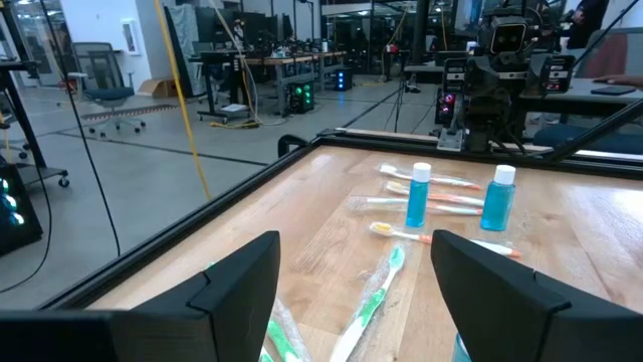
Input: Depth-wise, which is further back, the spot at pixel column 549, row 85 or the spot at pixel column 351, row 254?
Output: the spot at pixel column 549, row 85
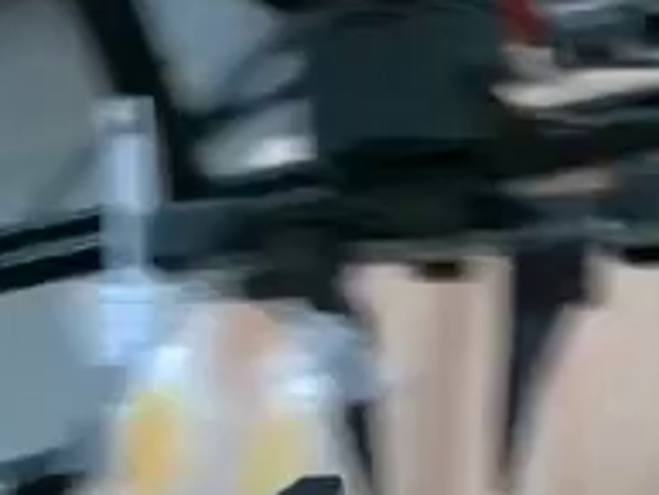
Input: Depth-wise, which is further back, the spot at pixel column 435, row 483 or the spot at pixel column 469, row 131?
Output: the spot at pixel column 435, row 483
